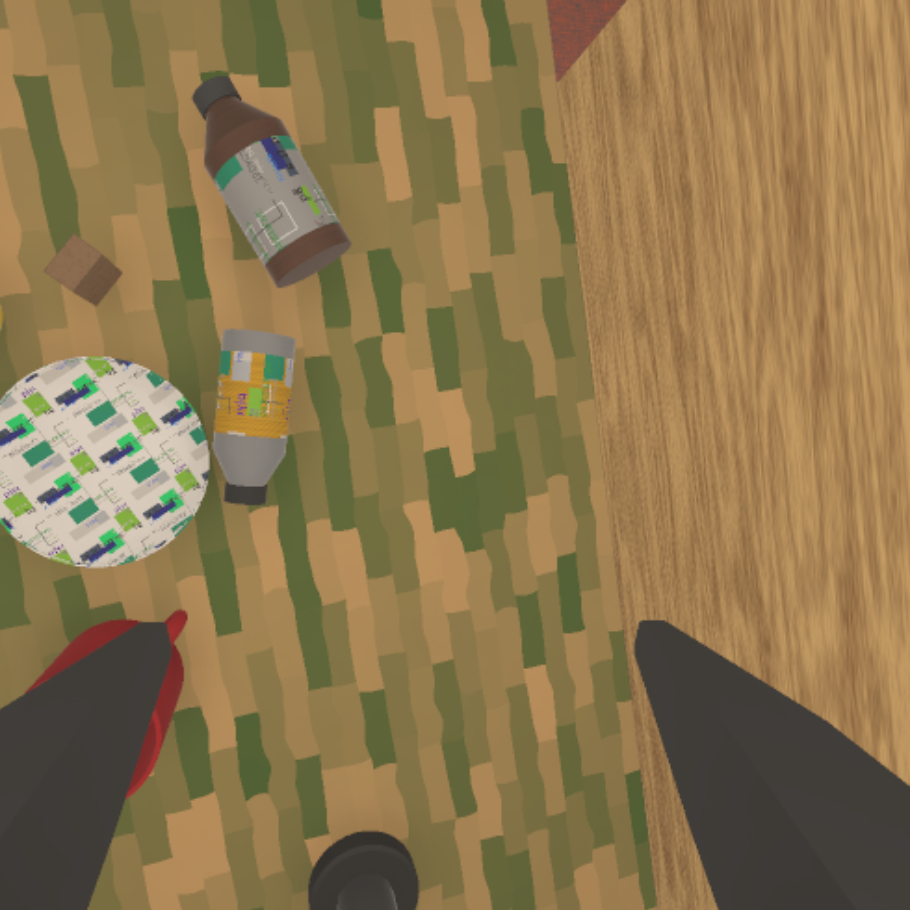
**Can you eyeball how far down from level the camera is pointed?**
about 73°

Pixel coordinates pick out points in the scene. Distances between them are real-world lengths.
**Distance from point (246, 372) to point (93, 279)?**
about 116 mm

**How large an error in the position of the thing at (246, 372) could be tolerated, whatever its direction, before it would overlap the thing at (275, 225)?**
about 36 mm

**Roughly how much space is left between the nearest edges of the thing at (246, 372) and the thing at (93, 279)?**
about 83 mm

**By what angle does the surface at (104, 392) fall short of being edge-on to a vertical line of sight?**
about 90°

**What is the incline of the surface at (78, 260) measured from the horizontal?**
about 1°

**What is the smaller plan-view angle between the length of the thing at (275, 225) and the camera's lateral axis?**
about 59°

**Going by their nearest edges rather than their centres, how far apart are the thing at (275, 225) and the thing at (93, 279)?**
about 88 mm

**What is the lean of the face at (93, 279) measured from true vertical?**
about 1°

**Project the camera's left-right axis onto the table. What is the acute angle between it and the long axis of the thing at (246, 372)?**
about 84°

